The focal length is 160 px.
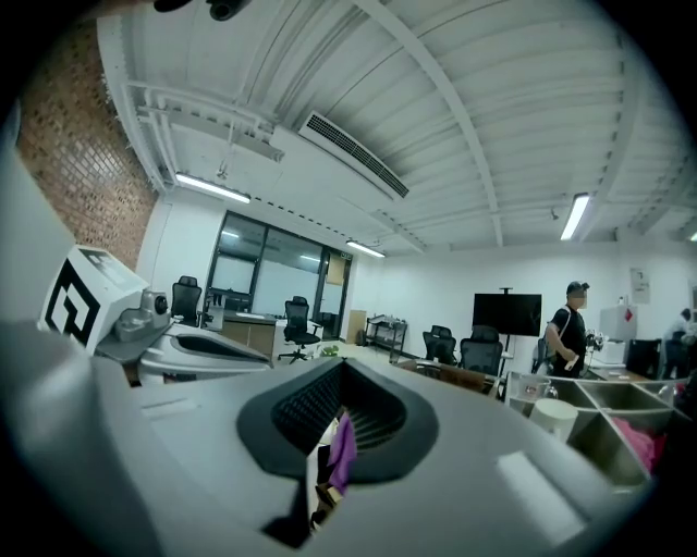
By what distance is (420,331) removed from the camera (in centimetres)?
329.9
